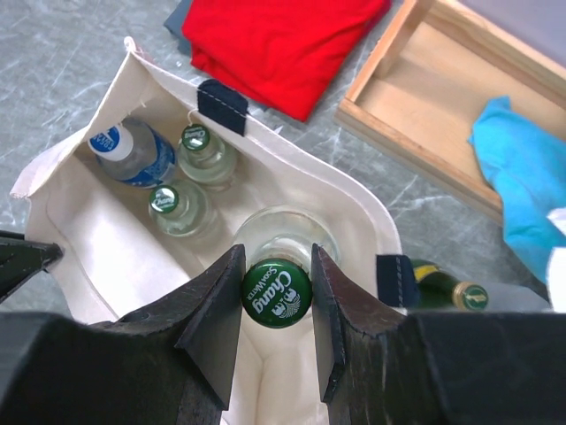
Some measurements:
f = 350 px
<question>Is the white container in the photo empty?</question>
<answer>No, the white container is not empty.</answer>
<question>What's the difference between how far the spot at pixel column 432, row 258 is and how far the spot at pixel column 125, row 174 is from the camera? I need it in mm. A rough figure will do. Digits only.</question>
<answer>187</answer>
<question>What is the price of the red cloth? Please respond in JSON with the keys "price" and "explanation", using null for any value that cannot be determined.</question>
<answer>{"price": null, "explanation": "The price of the red cloth cannot be determined from the photo."}</answer>
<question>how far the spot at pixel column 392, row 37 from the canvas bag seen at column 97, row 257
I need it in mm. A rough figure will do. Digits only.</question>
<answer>438</answer>
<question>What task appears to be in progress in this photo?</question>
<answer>The gripper appears to be placing a bottle into, or removing it from, a white container that holds other bottles.</answer>
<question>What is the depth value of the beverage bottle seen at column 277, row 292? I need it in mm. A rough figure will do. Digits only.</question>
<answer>135</answer>
